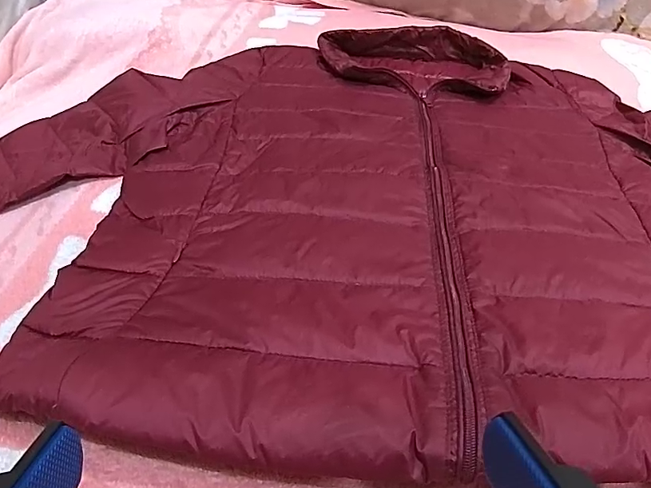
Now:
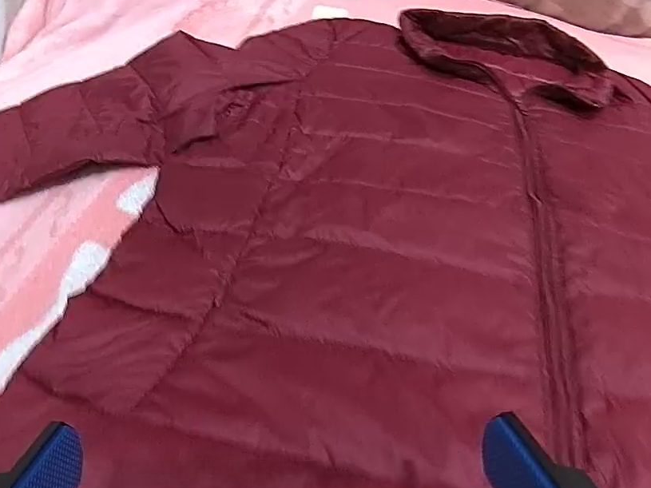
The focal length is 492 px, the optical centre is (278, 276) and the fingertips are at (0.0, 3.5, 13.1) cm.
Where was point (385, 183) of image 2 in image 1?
[303, 168]
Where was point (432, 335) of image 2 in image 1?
[341, 264]
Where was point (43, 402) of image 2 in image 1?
[42, 343]
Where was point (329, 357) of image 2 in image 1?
[261, 284]
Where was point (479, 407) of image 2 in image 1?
[379, 306]
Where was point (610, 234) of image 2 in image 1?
[501, 185]
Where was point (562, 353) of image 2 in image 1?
[455, 269]
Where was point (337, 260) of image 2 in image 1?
[266, 223]
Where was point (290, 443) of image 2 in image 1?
[234, 340]
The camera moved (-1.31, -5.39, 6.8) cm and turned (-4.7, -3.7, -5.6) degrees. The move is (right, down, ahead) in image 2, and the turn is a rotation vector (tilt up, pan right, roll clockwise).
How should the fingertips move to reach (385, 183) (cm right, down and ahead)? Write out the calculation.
In image 1: (303, 168)
Lens distortion: small
With the camera's turn undone = (303, 168) rotated by (4.7, 3.7, 5.6) degrees = (349, 129)
Shift in y = 129 − 183 = -54 px
Pixels from centre = 129 − 276 = -147 px
Depth = (focal length × move down − pixels from centre × move ahead) ÷ shift = (492 × (-5.39) − (-147) × 6.8) ÷ (-54) = (-2651.88 − (-999.6)) ÷ (-54) = -1652.28 ÷ (-54) = 30.6 cm
Right of the camera ≈ 6.8 cm
Down from the camera ≈ -5.9 cm
From the fingertips = (right, down, depth) − fingertips = (6.8, -5.9, 30.6) − (0.0, 3.5, 13.1) = (6.8, -9.4, 17.5) cm
Between the fingers? no
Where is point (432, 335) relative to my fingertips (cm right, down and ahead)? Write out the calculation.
In image 1: (341, 264)
Lens distortion: small
With the camera's turn undone = (341, 264) rotated by (4.7, 3.7, 5.6) degrees = (377, 231)
Shift in y = 231 − 335 = -104 px
Pixels from centre = 231 − 276 = -45 px
Depth = (focal length × move down − pixels from centre × move ahead) ÷ shift = (492 × (-5.39) − (-45) × 6.8) ÷ (-104) = (-2651.88 − (-306)) ÷ (-104) = -2345.88 ÷ (-104) = 22.6 cm
Right of the camera ≈ 7.3 cm
Down from the camera ≈ 2.8 cm
From the fingertips = (right, down, depth) − fingertips = (7.3, 2.8, 22.6) − (0.0, 3.5, 13.1) = (7.3, -0.7, 9.5) cm
Between the fingers? no
